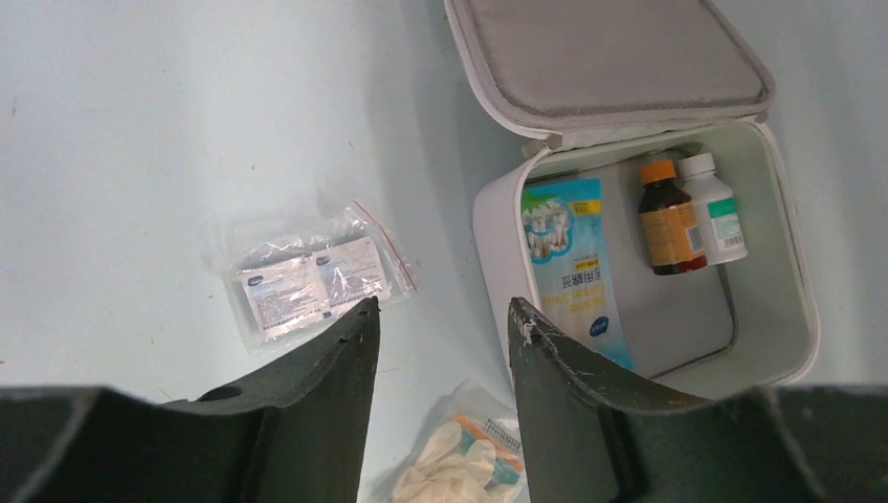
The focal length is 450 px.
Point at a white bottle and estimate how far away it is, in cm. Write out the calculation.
Position in the image: (710, 193)
Endpoints: (696, 156), (731, 260)
Apparent span = sqrt((731 - 696)**2 + (260 - 156)**2) = 110 px
Real span ~ 9.8 cm
Depth = focal length * real span / apparent span = 450 * 9.8 / 110 = 40.1 cm
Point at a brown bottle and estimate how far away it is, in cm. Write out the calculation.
Position in the image: (673, 236)
Endpoints: (656, 162), (681, 272)
Apparent span = sqrt((681 - 656)**2 + (272 - 162)**2) = 113 px
Real span ~ 9.8 cm
Depth = focal length * real span / apparent span = 450 * 9.8 / 113 = 39.0 cm
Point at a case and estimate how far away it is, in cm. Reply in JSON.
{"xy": [624, 79], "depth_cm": 33.5}
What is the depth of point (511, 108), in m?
0.298
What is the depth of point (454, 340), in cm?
37.3
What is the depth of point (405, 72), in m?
0.377
